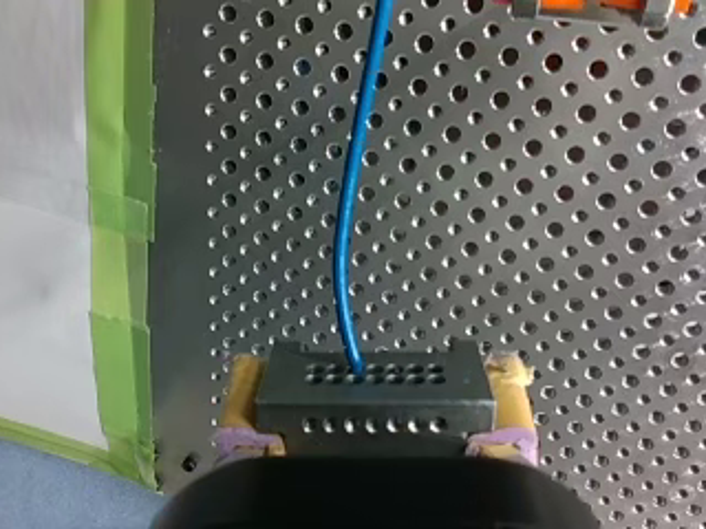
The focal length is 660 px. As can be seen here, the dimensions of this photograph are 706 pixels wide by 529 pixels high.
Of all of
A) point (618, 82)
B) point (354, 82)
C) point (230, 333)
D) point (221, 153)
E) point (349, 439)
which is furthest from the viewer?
point (230, 333)

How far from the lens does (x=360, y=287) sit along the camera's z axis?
38.8 cm

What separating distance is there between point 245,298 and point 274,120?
0.378ft

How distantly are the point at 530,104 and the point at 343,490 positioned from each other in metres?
0.274

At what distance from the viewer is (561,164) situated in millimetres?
325

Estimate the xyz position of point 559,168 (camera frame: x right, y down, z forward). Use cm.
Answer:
(10.2, -4.7, 32.7)

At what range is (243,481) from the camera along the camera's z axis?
0.264 feet

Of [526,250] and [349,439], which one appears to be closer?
[349,439]

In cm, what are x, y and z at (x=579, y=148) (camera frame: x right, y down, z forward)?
(11.0, -5.6, 32.3)

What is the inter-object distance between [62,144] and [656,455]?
39.4 centimetres

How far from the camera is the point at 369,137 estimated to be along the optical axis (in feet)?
1.131

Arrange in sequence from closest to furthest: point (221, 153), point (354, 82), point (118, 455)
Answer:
point (354, 82), point (221, 153), point (118, 455)

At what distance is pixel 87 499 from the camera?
1.838 feet

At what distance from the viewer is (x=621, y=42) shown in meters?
0.296

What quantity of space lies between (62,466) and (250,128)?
0.356 meters

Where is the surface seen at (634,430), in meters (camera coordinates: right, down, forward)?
(0.163, 0.097, 0.380)

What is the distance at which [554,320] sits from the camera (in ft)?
1.192

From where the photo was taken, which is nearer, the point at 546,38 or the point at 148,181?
the point at 546,38

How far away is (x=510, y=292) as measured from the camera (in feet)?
1.188

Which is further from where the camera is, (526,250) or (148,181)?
(148,181)

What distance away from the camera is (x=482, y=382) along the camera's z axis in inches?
4.55

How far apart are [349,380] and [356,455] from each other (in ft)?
0.043

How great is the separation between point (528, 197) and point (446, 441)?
0.244 m
